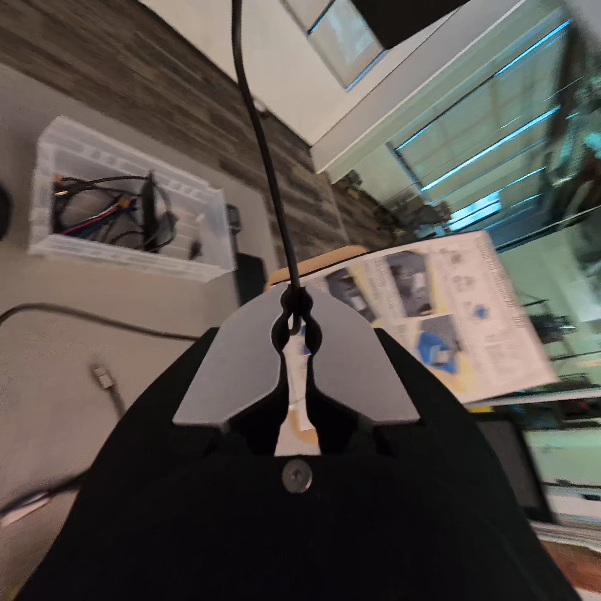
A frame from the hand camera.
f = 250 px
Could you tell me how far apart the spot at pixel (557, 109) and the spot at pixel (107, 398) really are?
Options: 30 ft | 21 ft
21 ft
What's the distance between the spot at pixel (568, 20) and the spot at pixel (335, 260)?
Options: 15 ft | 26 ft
15 ft
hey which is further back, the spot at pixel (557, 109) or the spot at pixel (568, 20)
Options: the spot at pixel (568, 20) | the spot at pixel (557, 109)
the spot at pixel (557, 109)
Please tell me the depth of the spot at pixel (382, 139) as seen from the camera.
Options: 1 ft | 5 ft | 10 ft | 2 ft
10 ft
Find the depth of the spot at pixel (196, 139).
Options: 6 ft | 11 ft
6 ft
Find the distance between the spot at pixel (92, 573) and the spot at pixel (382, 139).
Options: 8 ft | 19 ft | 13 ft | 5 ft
13 ft
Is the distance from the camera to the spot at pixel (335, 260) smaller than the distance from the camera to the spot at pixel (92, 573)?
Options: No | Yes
No
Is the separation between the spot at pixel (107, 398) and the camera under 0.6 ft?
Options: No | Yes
No
